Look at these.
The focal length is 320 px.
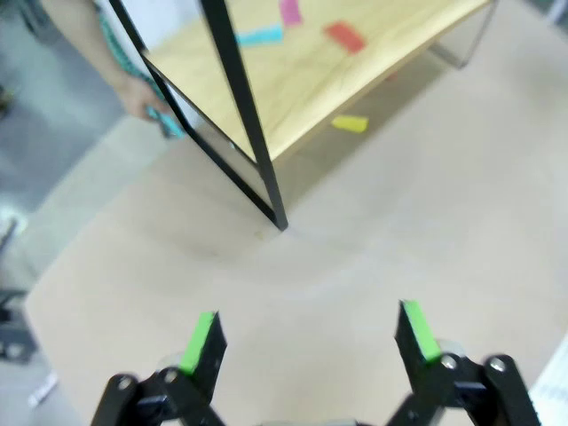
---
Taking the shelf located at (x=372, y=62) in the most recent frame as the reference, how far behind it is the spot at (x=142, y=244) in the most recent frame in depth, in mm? 141 millimeters
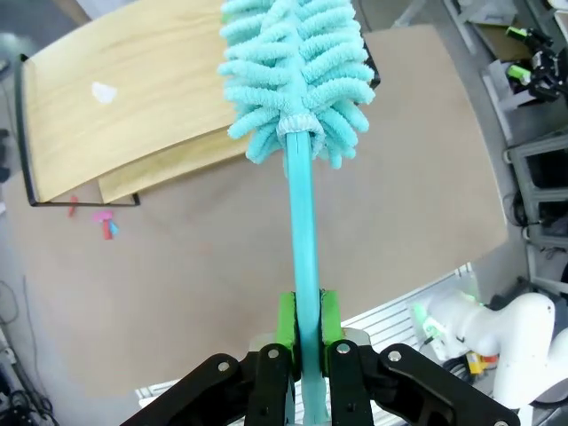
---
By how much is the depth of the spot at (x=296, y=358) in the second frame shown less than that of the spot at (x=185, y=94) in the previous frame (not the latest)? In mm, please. 141 millimeters
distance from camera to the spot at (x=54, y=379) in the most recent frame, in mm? 1402 millimeters
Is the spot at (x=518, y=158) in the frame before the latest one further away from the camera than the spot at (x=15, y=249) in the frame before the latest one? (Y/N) N
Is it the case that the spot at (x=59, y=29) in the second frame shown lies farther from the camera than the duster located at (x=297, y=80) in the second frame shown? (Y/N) Y
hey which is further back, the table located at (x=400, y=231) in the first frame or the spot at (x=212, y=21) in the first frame the table located at (x=400, y=231) in the first frame
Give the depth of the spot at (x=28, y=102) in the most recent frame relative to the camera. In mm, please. 284 millimeters
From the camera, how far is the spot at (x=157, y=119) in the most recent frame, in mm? 302 millimeters
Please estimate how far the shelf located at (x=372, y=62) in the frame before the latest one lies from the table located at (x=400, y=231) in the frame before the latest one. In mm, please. 203 millimeters
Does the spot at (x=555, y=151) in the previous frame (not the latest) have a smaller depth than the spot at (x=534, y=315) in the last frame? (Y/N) Y
